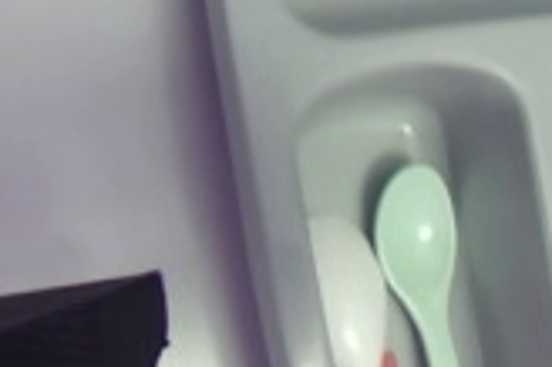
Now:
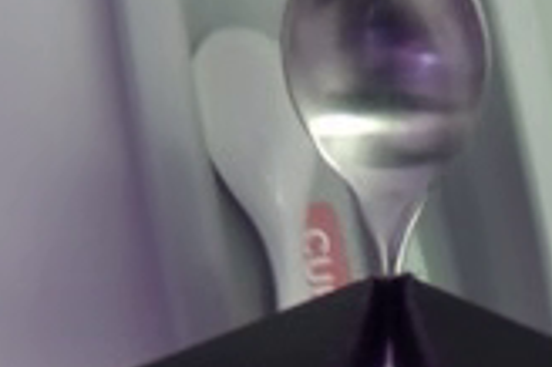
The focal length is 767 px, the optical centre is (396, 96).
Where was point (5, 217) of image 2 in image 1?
out of view
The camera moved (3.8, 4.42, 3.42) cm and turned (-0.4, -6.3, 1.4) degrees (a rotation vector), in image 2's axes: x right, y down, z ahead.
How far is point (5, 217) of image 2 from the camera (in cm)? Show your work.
Match in image 1: out of view, so can't triangulate
Depth by eye: about 14.2 cm
